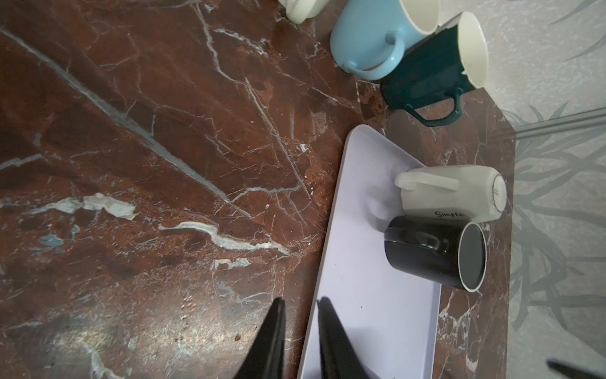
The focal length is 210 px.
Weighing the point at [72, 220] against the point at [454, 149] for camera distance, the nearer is the point at [72, 220].
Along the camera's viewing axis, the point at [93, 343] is one hundred fifty-four millimetres out.
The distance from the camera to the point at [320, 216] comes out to two hundred sixty-four millimetres.
